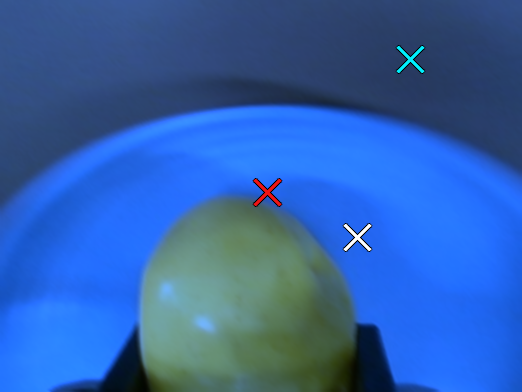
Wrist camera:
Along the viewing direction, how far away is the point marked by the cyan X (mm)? 161
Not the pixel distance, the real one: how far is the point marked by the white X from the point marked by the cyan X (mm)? 57
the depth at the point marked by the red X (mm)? 179
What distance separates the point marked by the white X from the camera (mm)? 182
